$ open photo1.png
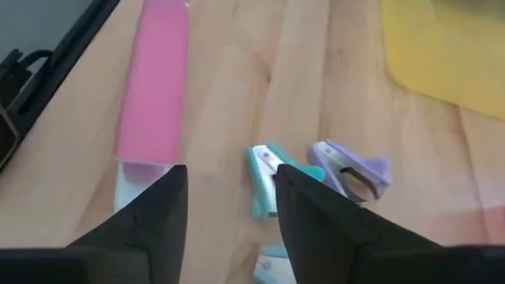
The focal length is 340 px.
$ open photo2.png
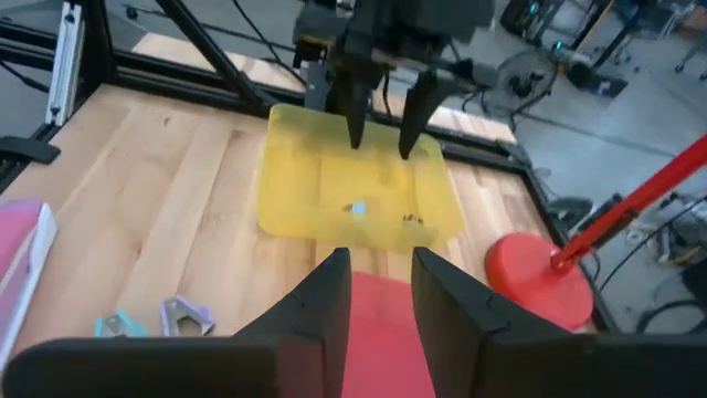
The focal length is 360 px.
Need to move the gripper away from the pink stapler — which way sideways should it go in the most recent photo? right
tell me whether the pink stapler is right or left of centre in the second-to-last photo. left
